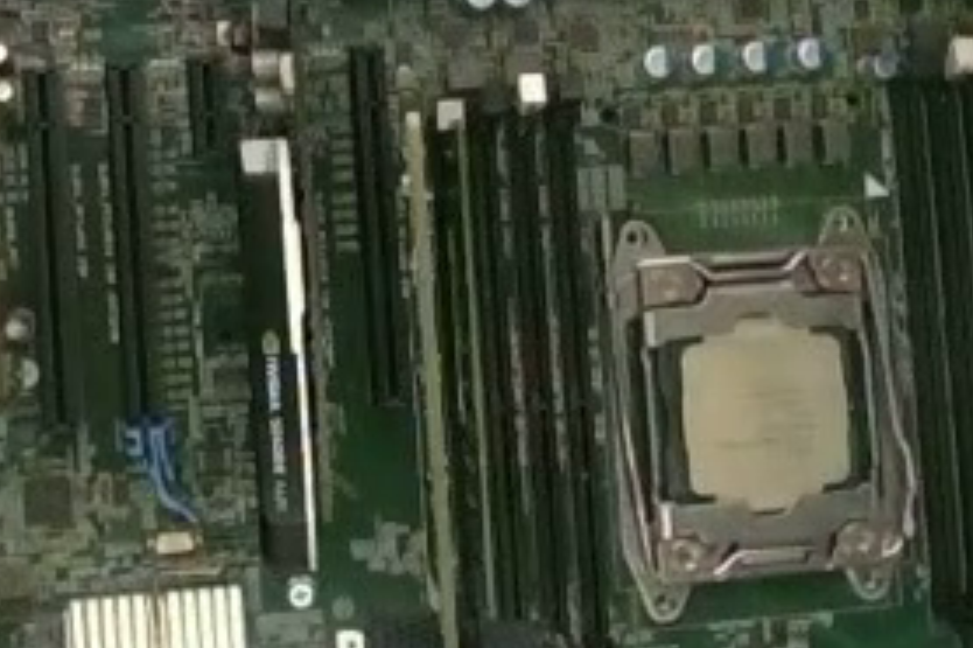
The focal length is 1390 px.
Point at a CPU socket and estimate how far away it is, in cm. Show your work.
Location: (764, 460)
Edges: (748, 255), (772, 573)
Apparent span = √((772 - 748)² + (573 - 255)²) = 319 px
Actual span ≈ 8.2 cm
Distance = focal length × actual span / apparent span = 1390 × 8.2 / 319 = 35.7 cm
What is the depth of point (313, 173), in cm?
35.6
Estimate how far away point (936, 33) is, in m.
0.37
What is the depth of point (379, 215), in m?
0.35
